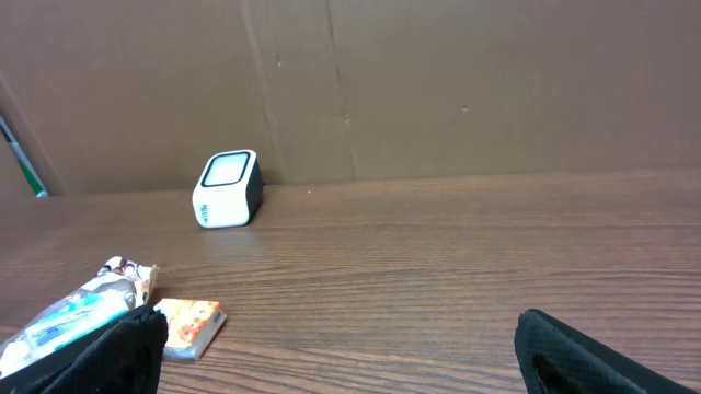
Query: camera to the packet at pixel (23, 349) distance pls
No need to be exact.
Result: Roughly 31 cm from the viewpoint.
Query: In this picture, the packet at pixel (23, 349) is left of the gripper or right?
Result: Hmm, left.
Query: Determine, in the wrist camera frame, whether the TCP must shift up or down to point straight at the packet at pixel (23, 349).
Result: It has to go down to point at the packet at pixel (23, 349).
